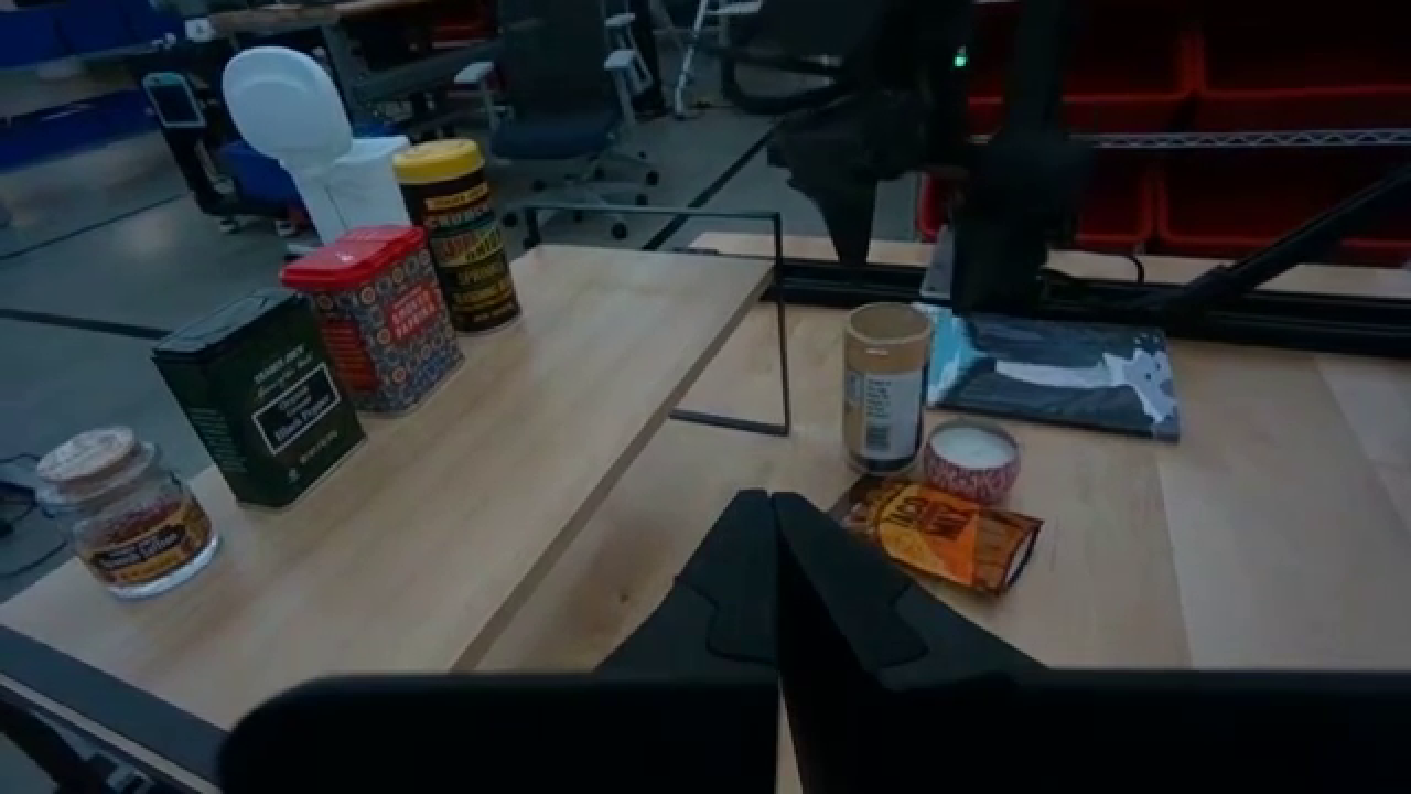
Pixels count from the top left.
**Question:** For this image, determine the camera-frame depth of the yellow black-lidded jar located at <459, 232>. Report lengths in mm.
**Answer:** roughly 406 millimetres

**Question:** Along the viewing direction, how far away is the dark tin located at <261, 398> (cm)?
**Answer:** roughly 29.6 centimetres

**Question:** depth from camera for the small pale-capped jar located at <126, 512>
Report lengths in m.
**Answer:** roughly 0.264 metres

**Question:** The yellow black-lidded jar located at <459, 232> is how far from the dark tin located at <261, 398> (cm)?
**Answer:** roughly 15.2 centimetres

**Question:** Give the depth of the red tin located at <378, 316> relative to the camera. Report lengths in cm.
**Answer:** roughly 34.6 centimetres

